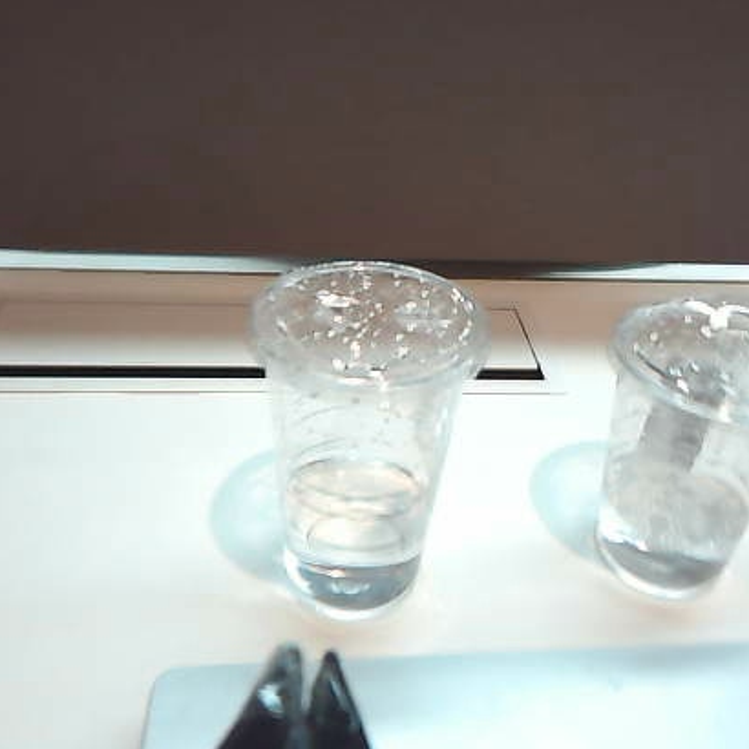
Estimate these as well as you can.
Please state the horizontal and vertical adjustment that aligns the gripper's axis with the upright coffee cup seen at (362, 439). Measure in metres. Left: 0.003 metres, then down: 0.107 metres
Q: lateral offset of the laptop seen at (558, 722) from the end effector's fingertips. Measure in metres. Right: 0.074 metres
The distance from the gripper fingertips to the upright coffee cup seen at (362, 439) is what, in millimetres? 226 millimetres
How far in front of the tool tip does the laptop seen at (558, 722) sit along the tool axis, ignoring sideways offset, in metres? 0.152 metres
